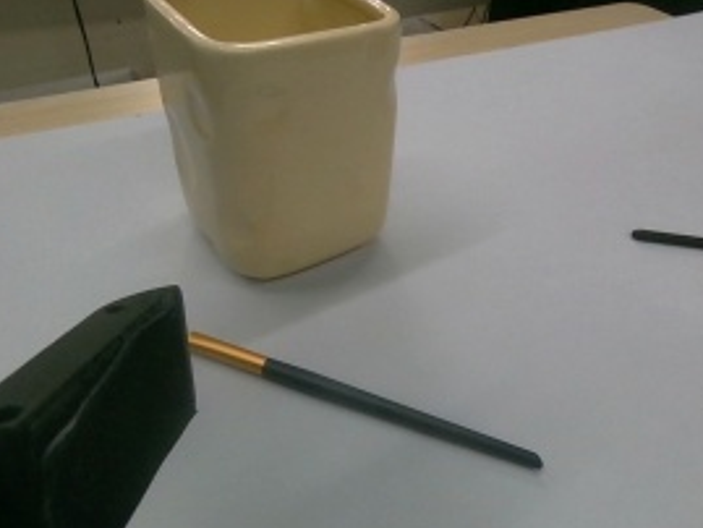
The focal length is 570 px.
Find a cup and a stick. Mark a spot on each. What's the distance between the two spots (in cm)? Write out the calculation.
Cup: pixel (275, 113), depth: about 20.3 cm
Stick: pixel (367, 401), depth: about 21.3 cm
Difference across the image: about 11.0 cm
Depth difference = 21.3 - 20.3 = 1.0 cm
Total distance = sqrt(difference across the image^2 + depth difference^2) = sqrt(11.0^2 + 1.0^2) = 11.0 cm
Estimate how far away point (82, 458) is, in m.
0.064
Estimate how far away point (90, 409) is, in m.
0.065
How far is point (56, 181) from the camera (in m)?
0.307
